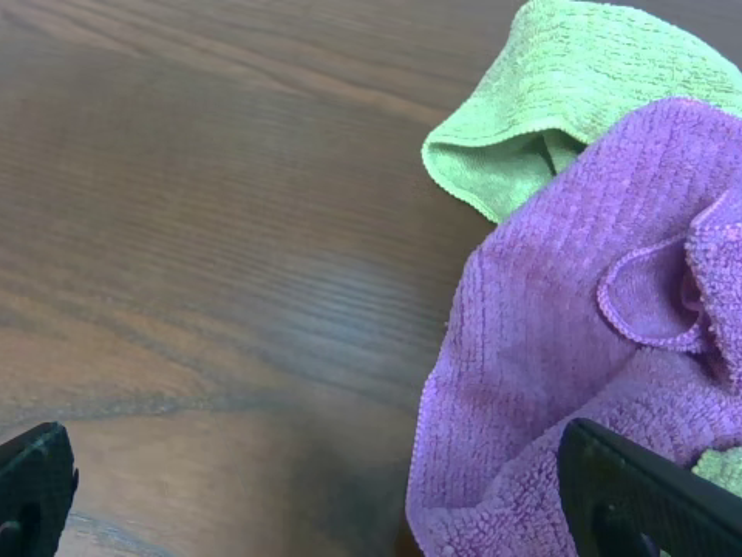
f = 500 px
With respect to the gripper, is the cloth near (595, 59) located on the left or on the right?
right
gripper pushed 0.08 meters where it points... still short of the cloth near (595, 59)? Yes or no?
yes
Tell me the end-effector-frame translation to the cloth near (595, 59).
right by 0.125 meters, then up by 0.067 meters, then forward by 0.167 meters
